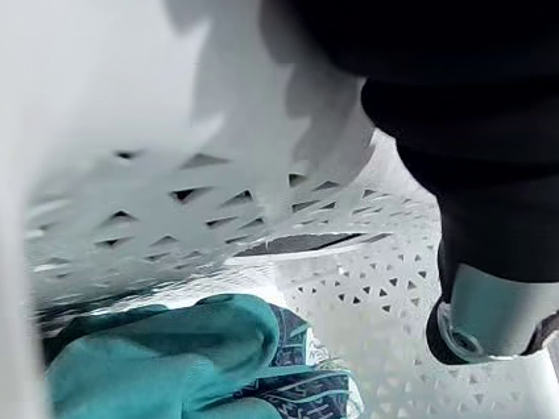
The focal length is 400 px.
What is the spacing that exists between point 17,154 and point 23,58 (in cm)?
2.1

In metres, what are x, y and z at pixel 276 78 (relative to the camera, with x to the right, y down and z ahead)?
(-0.001, -0.029, 0.088)

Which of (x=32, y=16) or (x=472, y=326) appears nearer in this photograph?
(x=32, y=16)

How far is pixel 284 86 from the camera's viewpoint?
0.091m

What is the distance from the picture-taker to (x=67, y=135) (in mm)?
79

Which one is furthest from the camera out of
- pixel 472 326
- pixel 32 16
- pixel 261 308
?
pixel 261 308

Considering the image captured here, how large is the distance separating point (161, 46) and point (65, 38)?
1.5 centimetres

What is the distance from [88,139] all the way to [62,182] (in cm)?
1.5

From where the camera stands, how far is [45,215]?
0.096 m

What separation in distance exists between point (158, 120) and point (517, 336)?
0.126 m

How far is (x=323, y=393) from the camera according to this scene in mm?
170

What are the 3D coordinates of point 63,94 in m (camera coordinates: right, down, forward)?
(-0.038, -0.020, 0.072)

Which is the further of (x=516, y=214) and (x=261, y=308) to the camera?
(x=261, y=308)

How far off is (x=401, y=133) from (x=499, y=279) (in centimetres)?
5.7

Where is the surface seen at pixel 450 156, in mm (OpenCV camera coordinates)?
(31, -10, 74)

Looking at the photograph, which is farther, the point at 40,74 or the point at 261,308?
the point at 261,308

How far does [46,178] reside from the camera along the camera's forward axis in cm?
8.6

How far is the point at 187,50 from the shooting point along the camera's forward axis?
7.4cm

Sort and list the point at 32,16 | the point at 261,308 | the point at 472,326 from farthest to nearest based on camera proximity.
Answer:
the point at 261,308 > the point at 472,326 > the point at 32,16

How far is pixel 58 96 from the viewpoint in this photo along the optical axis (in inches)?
2.84

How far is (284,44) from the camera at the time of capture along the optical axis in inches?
3.02

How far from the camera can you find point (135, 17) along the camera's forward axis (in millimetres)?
65
